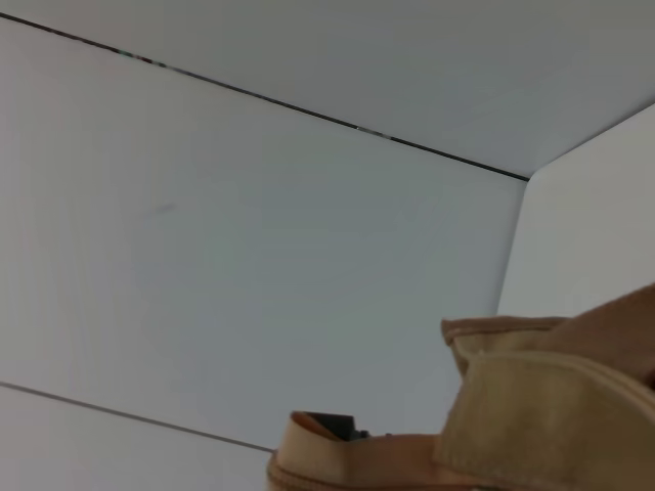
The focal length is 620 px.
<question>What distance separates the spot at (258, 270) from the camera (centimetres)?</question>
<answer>73.8</answer>
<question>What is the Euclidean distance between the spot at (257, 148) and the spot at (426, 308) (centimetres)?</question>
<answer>28.5</answer>
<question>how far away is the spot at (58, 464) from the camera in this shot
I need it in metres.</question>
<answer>0.680</answer>
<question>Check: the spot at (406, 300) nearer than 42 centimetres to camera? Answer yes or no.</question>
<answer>no</answer>
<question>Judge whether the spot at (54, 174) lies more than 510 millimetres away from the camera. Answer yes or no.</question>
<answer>yes</answer>
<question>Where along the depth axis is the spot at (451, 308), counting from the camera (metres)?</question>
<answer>0.764</answer>
